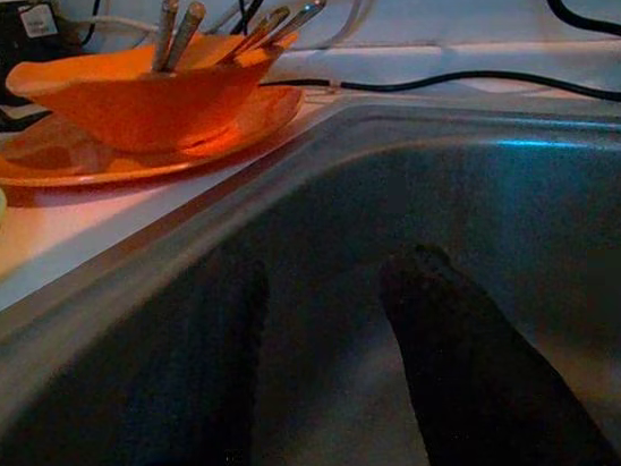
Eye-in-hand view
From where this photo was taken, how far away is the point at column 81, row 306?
approx. 165 millimetres

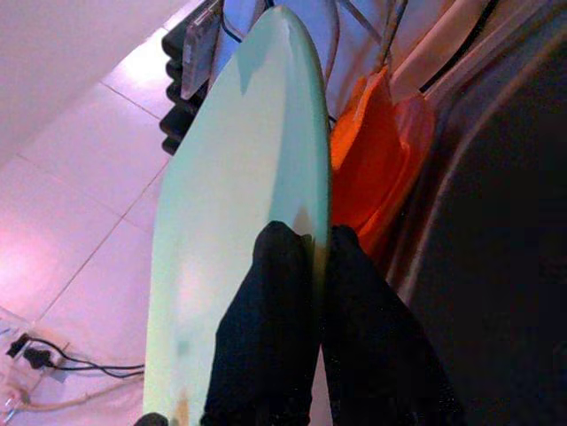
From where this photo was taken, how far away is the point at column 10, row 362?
approx. 707 millimetres

